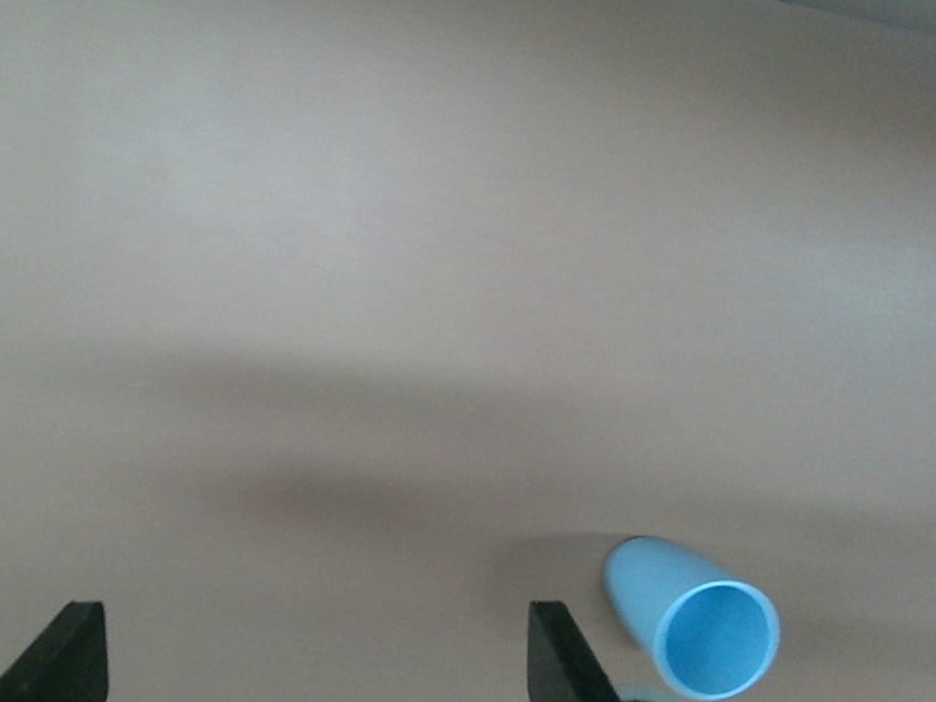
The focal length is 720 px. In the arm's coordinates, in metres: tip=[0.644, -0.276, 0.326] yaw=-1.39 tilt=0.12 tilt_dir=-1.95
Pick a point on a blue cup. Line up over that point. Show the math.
Blue cup: at (709, 629)
Going straight down, the gripper lands at: (300, 364)
Offset right in the picture ~ 0.273 m
Offset up in the picture ~ -0.185 m
Picture right, in the arm's axes = (cos(yaw), sin(yaw)) = (cos(-1.39), sin(-1.39)) = (0.180, -0.984)
Picture up, in the arm's axes = (-sin(yaw), cos(yaw)) = (0.984, 0.180)
Move = offset right * picture right + offset up * picture up = 0.273 * (0.180, -0.984) + (-0.185) * (0.984, 0.180) = (-0.133, -0.302) m
Goal = tip + move = (0.644, -0.276) + (-0.133, -0.302) = (0.511, -0.578) m
Distance to move = sqrt((-0.133)**2 + (-0.302)**2) = 0.330 m
Already lined up (within 0.02 m)? 0.330 >= 0.02, so no
